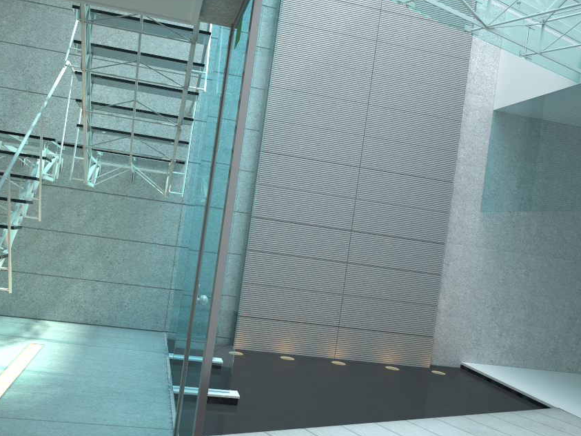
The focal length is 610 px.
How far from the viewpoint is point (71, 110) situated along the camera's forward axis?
18.1ft

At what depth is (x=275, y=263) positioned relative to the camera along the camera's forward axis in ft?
18.9

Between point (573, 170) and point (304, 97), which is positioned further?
point (304, 97)

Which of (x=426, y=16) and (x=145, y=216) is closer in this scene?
(x=145, y=216)

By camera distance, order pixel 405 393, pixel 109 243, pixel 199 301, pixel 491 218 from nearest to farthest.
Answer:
pixel 199 301 < pixel 405 393 < pixel 109 243 < pixel 491 218

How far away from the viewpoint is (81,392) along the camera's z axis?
351 centimetres

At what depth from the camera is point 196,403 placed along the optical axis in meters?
2.24

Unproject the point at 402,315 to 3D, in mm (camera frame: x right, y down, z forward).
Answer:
(1096, 958, 6046)

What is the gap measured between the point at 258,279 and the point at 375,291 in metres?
1.16

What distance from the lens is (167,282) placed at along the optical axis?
571 centimetres

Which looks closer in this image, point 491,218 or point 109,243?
point 109,243

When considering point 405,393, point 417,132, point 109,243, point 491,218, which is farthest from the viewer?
point 491,218

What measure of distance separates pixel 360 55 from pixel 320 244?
1.88 m

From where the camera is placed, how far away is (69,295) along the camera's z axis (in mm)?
5511

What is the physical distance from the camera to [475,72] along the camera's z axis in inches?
253

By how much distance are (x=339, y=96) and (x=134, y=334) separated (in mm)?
2926

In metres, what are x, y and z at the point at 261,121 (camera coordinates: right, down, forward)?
(-0.19, -0.63, 3.99)

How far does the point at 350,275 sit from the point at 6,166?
3324 mm

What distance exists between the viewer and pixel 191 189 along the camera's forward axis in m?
4.51

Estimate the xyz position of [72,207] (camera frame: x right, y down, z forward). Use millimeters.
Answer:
(-1992, -91, 5514)

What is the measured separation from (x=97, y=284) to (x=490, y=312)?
13.1 ft

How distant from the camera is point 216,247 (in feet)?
7.52

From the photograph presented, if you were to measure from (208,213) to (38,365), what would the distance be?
6.40 feet
